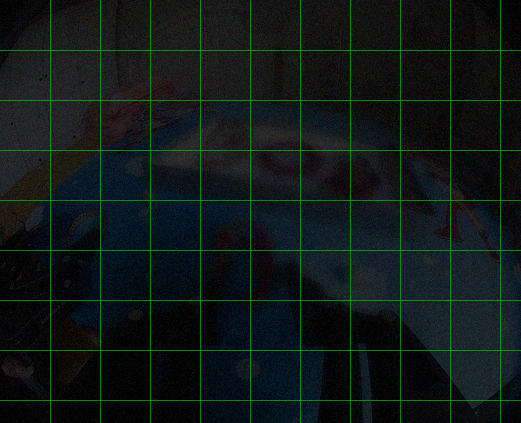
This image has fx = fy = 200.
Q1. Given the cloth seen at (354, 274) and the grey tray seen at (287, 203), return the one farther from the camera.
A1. grey tray

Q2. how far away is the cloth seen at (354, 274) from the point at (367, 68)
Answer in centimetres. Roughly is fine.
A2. 84

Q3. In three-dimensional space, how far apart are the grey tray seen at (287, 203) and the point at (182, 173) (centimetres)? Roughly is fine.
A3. 10

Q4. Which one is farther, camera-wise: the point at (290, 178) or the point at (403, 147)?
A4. point at (403, 147)

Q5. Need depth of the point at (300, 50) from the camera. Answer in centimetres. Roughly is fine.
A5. 61

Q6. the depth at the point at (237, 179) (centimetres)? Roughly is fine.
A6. 16

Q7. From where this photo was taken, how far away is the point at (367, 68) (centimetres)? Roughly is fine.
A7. 56

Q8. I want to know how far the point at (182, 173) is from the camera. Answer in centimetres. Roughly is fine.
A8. 17

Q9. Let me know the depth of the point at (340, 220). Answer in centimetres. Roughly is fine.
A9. 16

